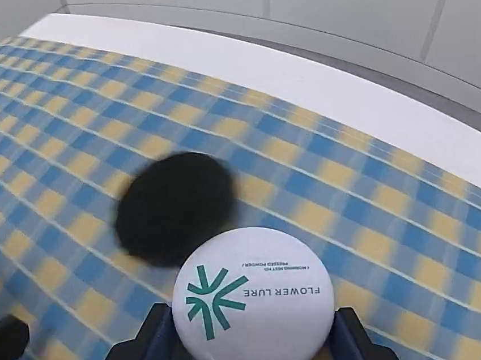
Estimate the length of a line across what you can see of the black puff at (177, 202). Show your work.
Real span ≈ 5.9 cm
Edges: (124, 248), (223, 165)
Span in pixels = sqrt((223 - 124)^2 + (248 - 165)^2) = 129 px
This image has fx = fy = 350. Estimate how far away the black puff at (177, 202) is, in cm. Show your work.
Depth = focal length * real span / span in pixels = 350 * 5.9 / 129 = 16.0 cm
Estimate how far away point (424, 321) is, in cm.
12.4
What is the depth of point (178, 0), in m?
0.954
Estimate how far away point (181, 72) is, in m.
0.200
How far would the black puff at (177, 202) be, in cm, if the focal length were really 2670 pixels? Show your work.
Depth = focal length * real span / span in pixels = 2670 * 5.9 / 129 = 122.1 cm
